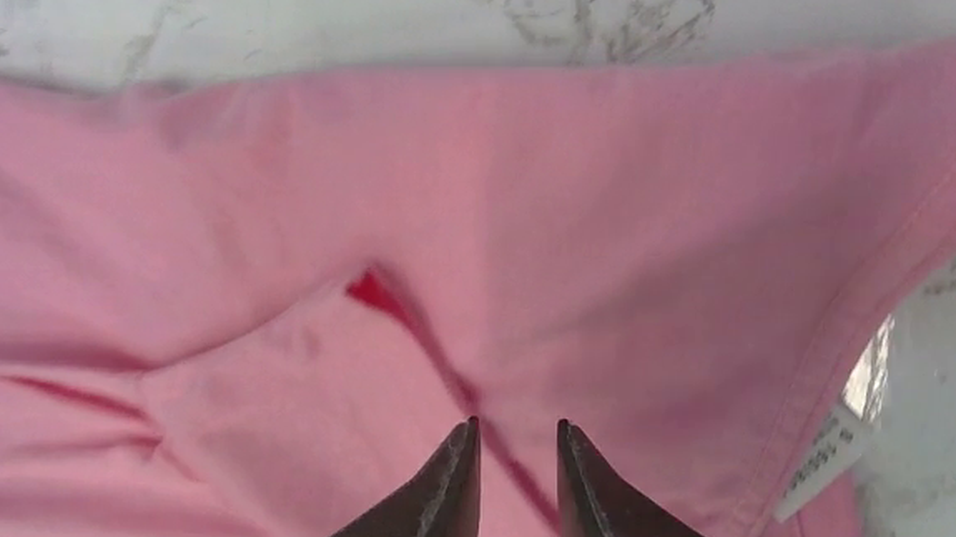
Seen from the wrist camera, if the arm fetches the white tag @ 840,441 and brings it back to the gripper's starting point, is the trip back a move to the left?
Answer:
yes
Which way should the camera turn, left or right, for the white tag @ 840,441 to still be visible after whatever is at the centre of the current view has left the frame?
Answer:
right
